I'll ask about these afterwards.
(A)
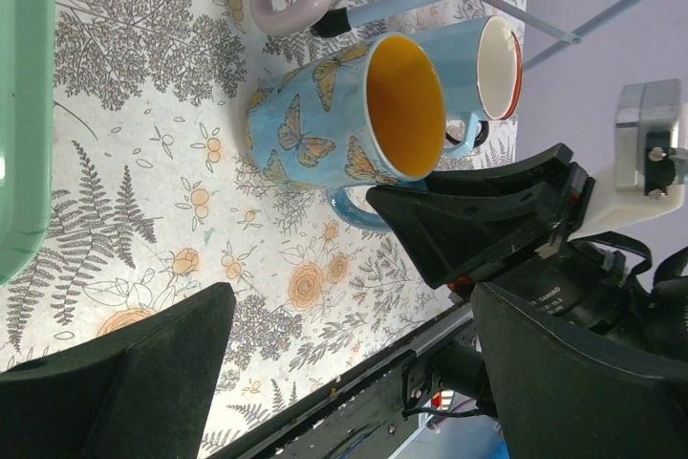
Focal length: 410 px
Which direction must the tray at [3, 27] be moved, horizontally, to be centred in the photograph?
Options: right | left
right
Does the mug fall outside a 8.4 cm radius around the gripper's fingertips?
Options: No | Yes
Yes
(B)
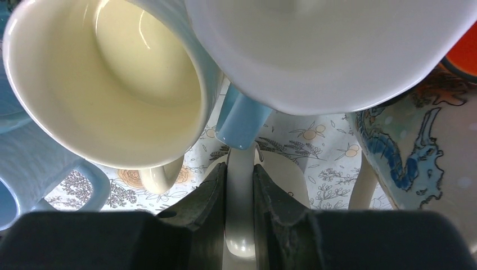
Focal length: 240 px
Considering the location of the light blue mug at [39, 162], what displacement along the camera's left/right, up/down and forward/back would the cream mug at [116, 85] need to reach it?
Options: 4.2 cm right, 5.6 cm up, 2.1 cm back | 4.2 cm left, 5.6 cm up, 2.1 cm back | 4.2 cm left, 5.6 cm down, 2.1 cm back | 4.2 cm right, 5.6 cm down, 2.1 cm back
4.2 cm left, 5.6 cm down, 2.1 cm back
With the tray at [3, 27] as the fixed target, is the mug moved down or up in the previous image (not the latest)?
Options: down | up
up
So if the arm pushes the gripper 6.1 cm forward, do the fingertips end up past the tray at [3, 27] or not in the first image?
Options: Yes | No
No
